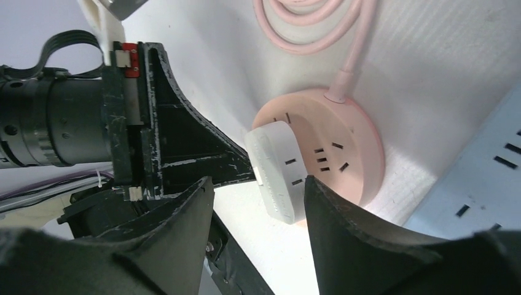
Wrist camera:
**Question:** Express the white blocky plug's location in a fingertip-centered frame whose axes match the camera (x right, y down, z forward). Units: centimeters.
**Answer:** (1.2, 0.1, 1.5)

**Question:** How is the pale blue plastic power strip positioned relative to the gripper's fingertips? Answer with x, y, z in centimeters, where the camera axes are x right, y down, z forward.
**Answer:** (9.6, -0.6, -4.0)

